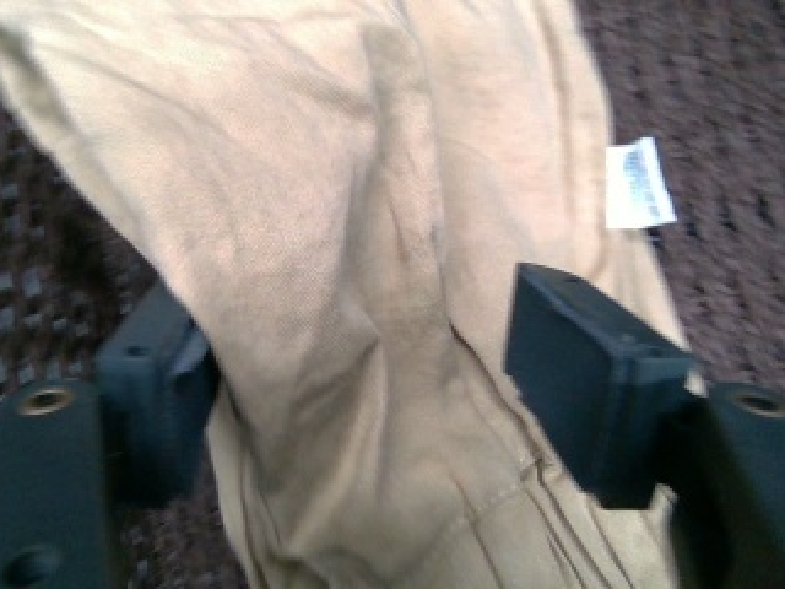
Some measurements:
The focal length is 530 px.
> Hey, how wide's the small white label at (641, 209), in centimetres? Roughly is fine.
2cm
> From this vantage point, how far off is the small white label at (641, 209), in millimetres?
179mm
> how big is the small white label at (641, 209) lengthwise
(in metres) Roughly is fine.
0.03m
